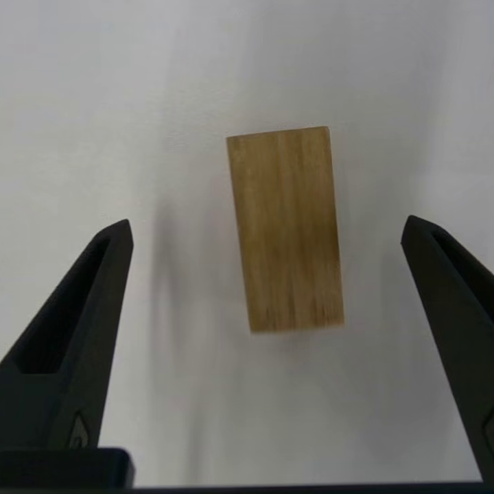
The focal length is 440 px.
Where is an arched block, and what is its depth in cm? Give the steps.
Pixel: (285, 229)
Opposite edges: (277, 131), (300, 329)
Size in the image = sqrt((300 - 277)^2 + (329 - 131)^2) = 199 px
Real size: about 5.6 cm
Distance from the camera = focal length * real size / size in the image = 440 * 5.6 / 199 = 12.4 cm
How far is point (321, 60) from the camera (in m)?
0.144
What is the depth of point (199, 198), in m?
0.154
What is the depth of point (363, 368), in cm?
16.6
